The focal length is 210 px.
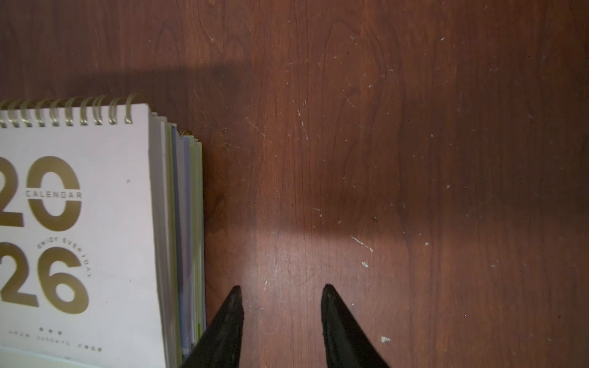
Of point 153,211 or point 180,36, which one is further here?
point 180,36

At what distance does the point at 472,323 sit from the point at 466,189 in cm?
9.2

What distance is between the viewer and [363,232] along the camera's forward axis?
0.160 meters

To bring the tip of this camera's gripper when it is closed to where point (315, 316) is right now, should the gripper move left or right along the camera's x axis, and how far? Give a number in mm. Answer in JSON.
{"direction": "right", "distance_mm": 24}

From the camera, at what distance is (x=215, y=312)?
0.587ft

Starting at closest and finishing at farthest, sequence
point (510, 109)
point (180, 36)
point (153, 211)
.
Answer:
point (153, 211)
point (510, 109)
point (180, 36)

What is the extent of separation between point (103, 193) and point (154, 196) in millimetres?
29

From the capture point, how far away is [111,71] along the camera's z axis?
7.41 inches

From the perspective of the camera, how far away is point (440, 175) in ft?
0.498

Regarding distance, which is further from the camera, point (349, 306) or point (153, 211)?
point (349, 306)

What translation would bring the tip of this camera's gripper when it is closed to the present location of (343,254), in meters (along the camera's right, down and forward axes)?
(0.045, 0.003, 0.067)

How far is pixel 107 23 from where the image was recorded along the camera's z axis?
0.188m

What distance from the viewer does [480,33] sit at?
0.147 metres

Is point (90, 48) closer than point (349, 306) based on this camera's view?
No

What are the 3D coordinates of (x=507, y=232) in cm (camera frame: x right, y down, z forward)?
(15.8, 3.4, 14.7)

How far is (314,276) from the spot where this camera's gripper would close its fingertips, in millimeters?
77

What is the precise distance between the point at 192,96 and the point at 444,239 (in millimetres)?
227

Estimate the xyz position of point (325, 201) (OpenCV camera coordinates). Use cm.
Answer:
(3.1, 1.5, 16.4)

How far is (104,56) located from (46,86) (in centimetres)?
6.8

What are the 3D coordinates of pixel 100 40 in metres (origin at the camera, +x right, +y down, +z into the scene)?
(-0.170, -0.121, 0.189)

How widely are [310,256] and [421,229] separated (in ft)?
0.279

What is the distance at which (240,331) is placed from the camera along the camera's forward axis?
8.9 centimetres

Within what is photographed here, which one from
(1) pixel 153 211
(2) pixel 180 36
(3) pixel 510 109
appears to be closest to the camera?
(1) pixel 153 211

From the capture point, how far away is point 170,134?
0.394 feet

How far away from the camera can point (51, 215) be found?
0.117 metres

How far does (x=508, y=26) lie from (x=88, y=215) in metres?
0.293

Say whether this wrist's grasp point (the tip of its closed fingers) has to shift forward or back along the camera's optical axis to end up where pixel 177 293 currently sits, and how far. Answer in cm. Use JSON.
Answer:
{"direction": "forward", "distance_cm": 3.6}
